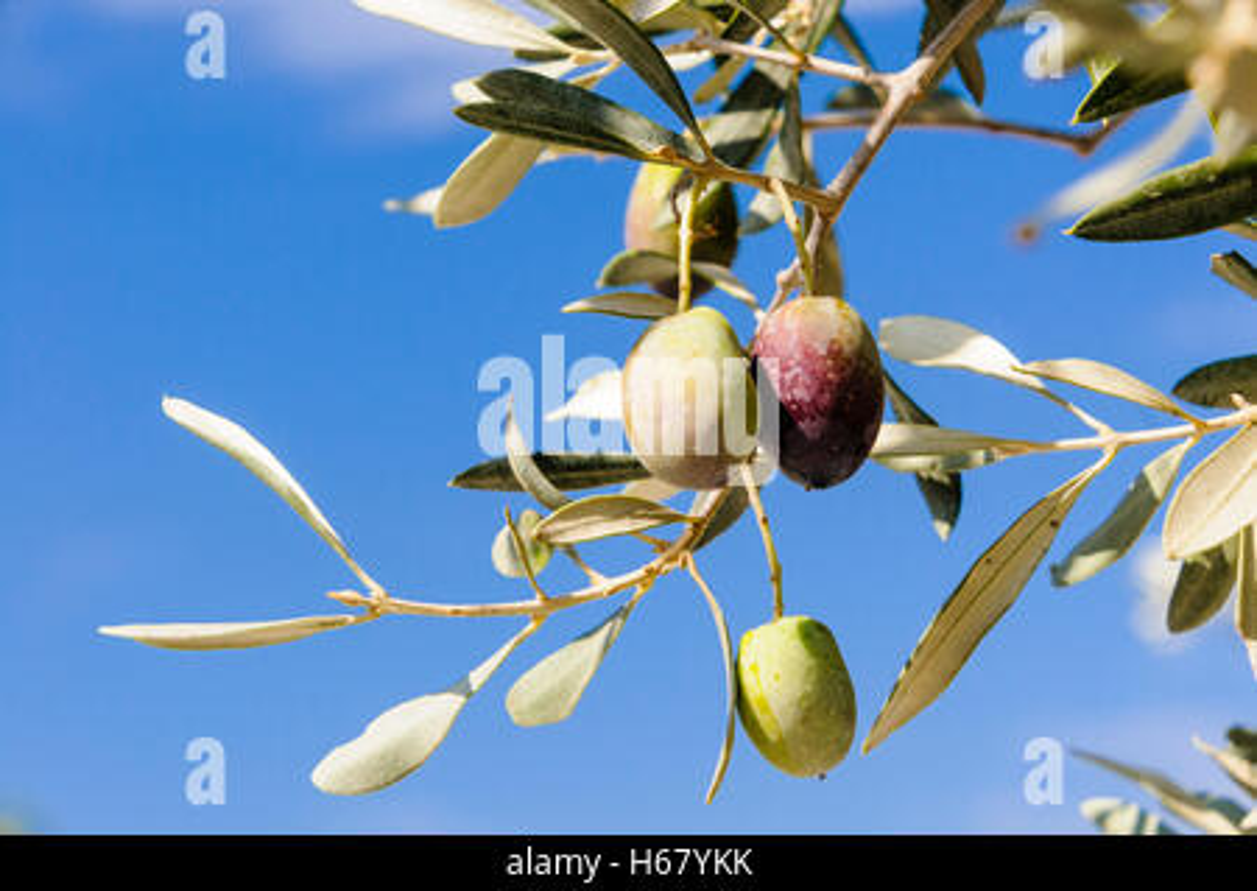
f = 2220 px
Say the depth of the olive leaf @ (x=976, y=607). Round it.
30 centimetres

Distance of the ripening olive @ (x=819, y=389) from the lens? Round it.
27 centimetres

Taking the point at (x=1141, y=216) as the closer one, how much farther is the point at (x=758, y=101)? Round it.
9 centimetres

